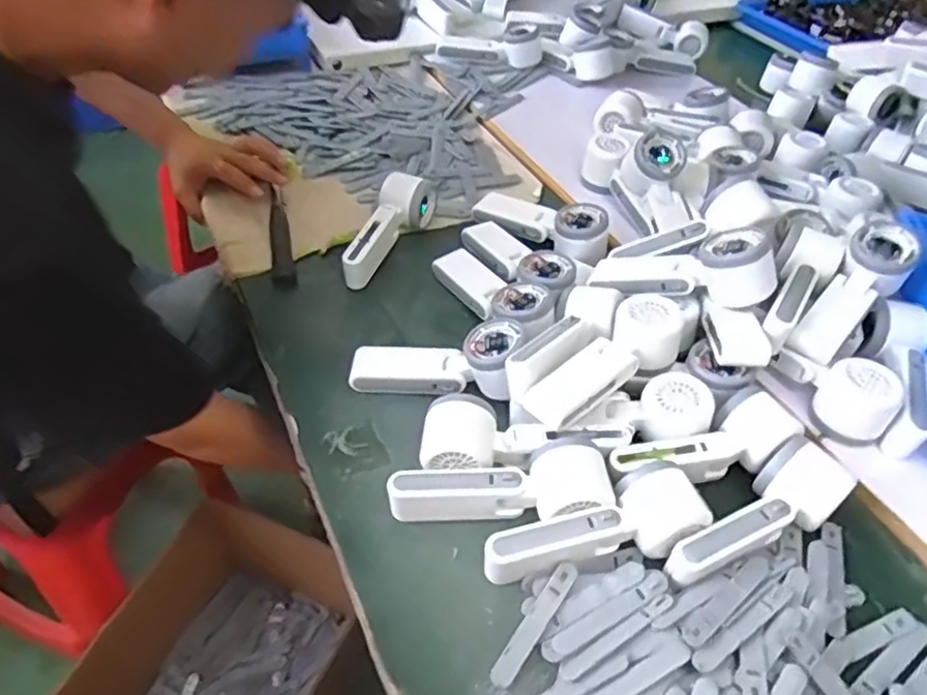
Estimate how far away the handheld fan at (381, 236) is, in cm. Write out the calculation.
Edges: (421, 177), (357, 290)
Physical size ≈ 14.3 cm
Apparent size = √((421 − 357)² + (290 − 177)²) = 130 px
Focal length ≈ 660 px
Distance = focal length × physical size ÷ apparent size = 660 × 14.3 ÷ 130 = 72.6 cm
